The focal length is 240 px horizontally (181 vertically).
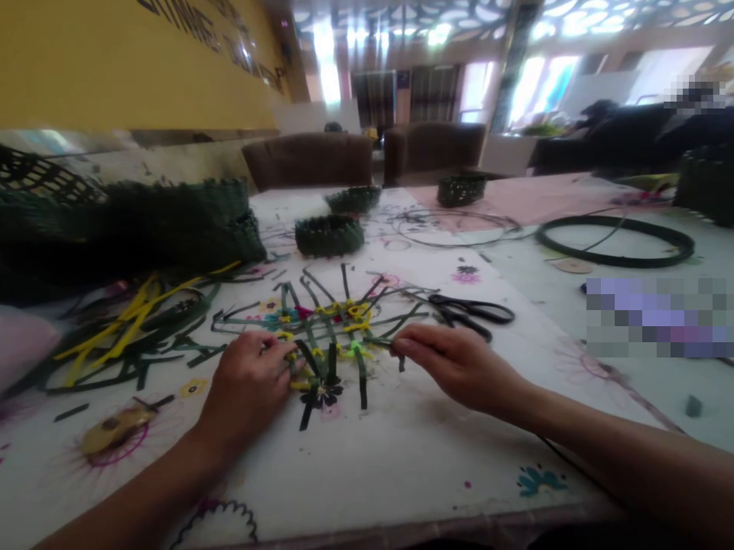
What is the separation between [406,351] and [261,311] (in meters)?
0.30

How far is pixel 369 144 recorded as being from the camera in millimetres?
1319

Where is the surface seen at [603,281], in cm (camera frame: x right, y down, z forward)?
(38.2, 1.5, 38.2)

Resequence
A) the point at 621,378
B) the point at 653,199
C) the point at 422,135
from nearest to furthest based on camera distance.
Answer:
the point at 621,378 → the point at 653,199 → the point at 422,135

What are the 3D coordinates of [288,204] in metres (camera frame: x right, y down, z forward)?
(-0.317, -0.373, 0.966)

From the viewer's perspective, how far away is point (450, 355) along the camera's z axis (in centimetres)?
19.2

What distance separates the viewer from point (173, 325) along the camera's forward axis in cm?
38.7

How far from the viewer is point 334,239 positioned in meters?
0.53

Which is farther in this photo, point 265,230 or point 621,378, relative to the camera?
point 265,230

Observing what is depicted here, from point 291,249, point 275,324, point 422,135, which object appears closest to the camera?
point 275,324

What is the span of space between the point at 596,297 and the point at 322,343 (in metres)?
0.45

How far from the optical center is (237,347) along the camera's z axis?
0.800 ft

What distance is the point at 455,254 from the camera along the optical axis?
1.757 ft

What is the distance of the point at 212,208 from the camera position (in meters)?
0.41

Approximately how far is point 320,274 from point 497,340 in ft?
1.16

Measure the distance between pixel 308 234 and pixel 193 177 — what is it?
996mm

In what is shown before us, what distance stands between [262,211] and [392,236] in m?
0.59

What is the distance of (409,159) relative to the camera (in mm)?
1496

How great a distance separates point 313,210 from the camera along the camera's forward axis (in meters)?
0.88

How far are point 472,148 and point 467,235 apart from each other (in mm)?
1483

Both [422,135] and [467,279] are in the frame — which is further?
[422,135]

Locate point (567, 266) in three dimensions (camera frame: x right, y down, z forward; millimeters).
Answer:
(394, -23, 466)

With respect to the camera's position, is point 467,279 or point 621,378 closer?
point 621,378
